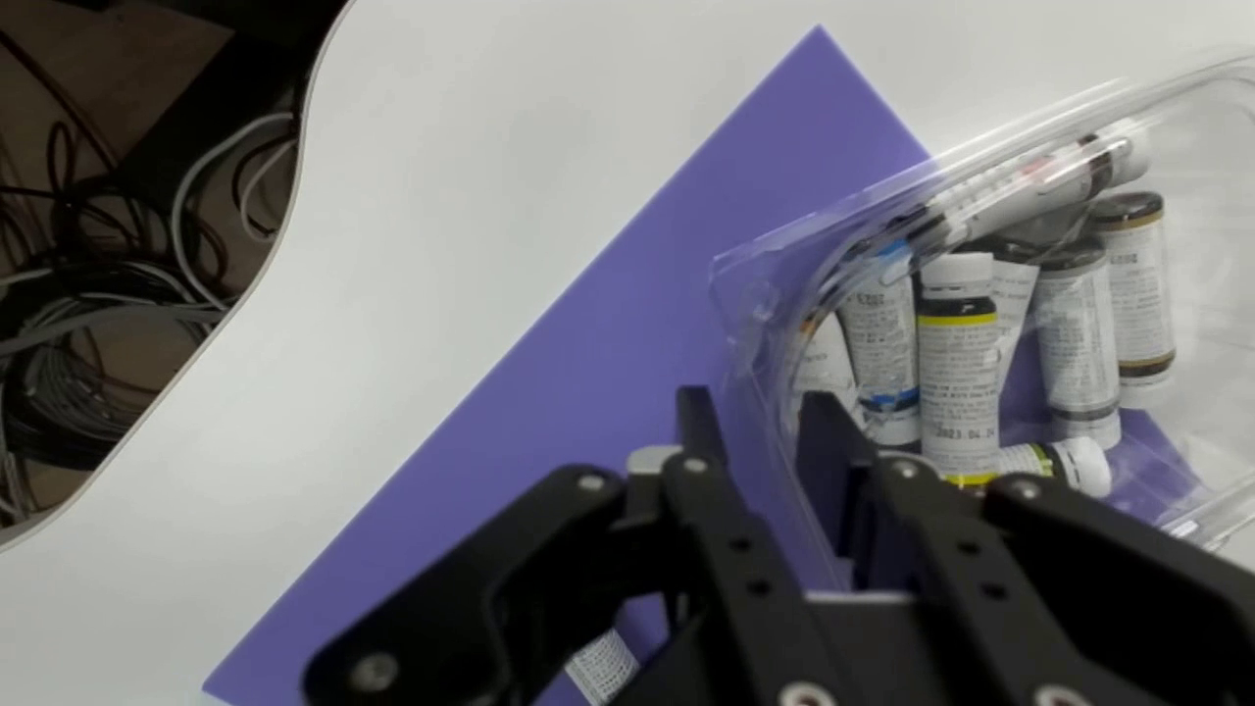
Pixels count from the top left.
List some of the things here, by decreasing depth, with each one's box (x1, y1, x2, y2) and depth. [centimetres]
- small white bottle: [1034, 237, 1122, 449], 26.1 cm
- purple sheet: [205, 29, 928, 706], 26.0 cm
- small white bottle: [1089, 192, 1177, 409], 25.7 cm
- small white bottle: [944, 437, 1113, 498], 25.6 cm
- small white bottle: [964, 231, 1042, 390], 25.4 cm
- small white bottle: [785, 313, 865, 435], 25.2 cm
- small white bottle: [929, 118, 1152, 244], 25.1 cm
- small white bottle: [837, 241, 920, 447], 24.8 cm
- small white bottle: [917, 252, 999, 477], 24.4 cm

